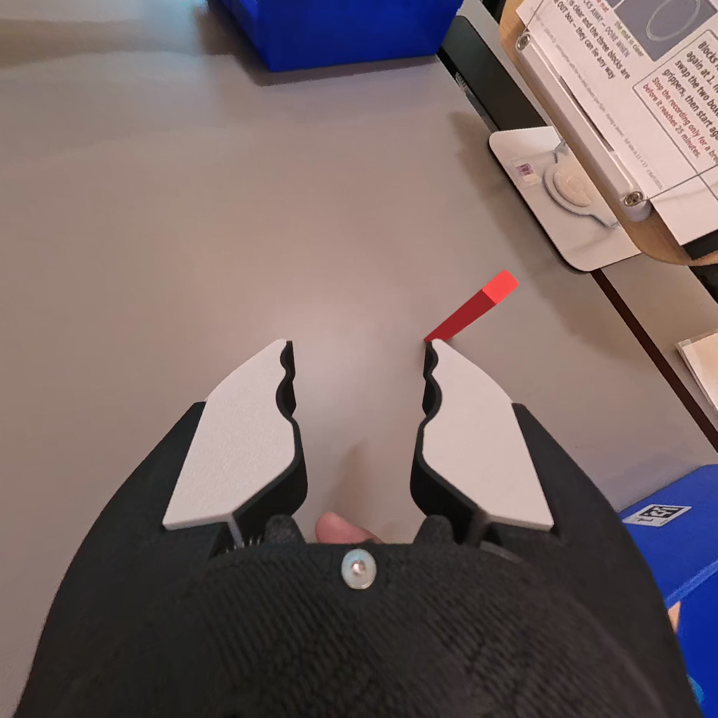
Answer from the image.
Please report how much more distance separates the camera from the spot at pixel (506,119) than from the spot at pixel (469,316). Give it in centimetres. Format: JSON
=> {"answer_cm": 20.6}
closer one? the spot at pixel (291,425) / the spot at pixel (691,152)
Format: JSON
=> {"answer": "spot at pixel (291,425)"}
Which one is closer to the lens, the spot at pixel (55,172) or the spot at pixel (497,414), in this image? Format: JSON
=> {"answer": "spot at pixel (497,414)"}
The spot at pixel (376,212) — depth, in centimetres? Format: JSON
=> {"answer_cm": 31.9}
